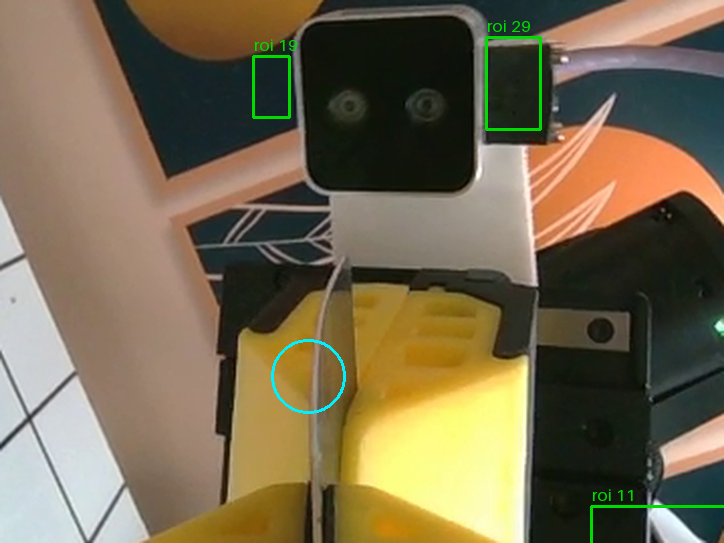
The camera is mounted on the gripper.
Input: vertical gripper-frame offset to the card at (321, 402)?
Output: 0.4 in up relative to the gripper axis.
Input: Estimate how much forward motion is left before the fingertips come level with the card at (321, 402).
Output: 0.4 in ahead.
